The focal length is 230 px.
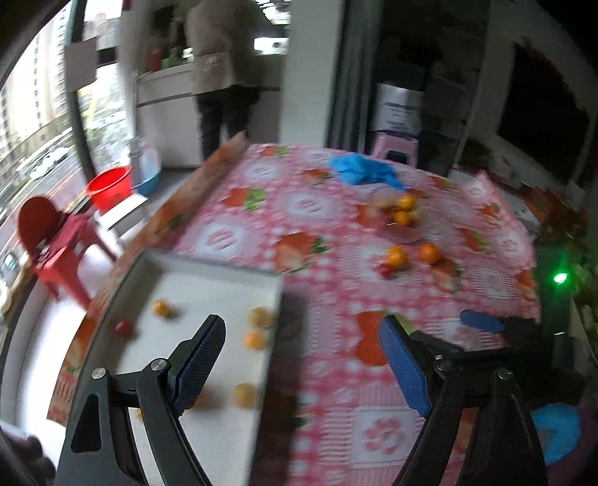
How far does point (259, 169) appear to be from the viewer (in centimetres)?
53.1

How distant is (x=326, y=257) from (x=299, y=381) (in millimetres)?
187

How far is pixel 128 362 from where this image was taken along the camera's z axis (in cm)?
19.6

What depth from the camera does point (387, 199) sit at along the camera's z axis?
1.386 feet

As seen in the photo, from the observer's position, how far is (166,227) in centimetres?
35.0

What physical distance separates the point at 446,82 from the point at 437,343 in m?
1.920

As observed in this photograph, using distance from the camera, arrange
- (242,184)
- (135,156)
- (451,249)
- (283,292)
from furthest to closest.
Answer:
(135,156), (242,184), (451,249), (283,292)

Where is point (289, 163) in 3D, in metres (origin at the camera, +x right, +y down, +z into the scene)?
(-0.030, -0.239, 0.564)

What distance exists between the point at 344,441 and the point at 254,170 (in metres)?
0.551

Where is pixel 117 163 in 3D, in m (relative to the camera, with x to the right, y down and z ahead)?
(-1.468, -0.739, 1.299)

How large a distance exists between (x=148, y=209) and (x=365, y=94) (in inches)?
59.17

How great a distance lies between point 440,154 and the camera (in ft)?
4.938

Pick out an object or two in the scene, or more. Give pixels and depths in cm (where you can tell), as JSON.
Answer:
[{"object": "red fruit", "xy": [124, 327], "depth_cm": 21.2}, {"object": "red chair", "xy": [65, 269]}, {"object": "white tray", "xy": [209, 269], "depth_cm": 28.4}, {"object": "clear bowl", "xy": [409, 234]}, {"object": "pink stool", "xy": [396, 148], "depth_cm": 121.3}, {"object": "person", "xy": [224, 56]}]

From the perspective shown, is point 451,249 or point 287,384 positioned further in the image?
point 451,249

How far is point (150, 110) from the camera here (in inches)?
45.76

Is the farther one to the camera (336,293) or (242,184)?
(242,184)

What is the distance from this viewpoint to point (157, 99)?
1.106 m

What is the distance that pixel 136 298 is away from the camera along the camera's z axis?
257 millimetres
